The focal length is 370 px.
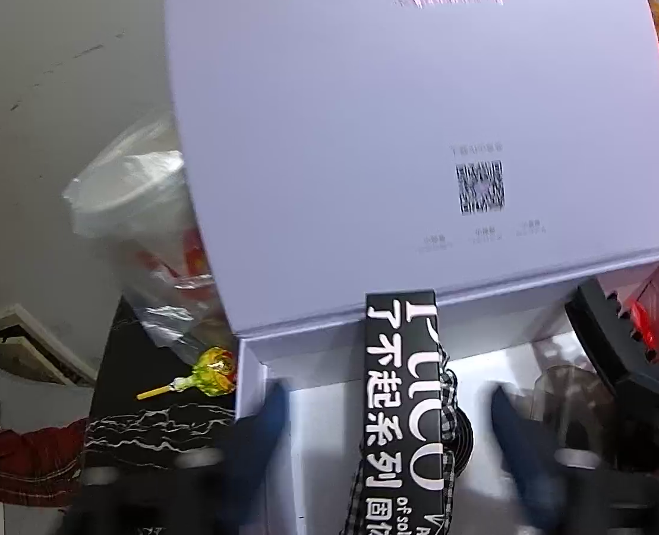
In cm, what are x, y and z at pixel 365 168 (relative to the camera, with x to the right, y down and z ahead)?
(1.3, -3.7, 13.1)

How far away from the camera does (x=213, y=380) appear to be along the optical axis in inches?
7.55

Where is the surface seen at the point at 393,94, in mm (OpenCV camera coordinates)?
(21, -64, 121)

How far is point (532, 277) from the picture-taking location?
14.2 cm

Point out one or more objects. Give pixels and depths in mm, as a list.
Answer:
- lollipop (211, 367): 193 mm
- white gift box (262, 364): 167 mm
- black lip gloss box (401, 459): 100 mm
- bagged cup (149, 222): 143 mm

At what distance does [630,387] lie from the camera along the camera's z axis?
0.301ft

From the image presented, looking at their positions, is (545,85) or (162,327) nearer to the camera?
(545,85)

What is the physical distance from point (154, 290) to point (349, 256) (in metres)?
0.103

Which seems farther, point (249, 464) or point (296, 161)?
point (296, 161)

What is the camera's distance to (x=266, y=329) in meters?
0.156

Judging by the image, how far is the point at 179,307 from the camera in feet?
0.585

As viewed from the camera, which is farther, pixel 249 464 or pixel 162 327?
pixel 162 327

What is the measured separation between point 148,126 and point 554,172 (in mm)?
192

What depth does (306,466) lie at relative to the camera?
0.537ft

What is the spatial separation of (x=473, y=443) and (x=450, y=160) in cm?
13.1

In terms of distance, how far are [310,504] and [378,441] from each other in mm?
80

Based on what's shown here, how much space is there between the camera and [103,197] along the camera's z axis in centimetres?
13.6

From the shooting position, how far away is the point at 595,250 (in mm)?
134
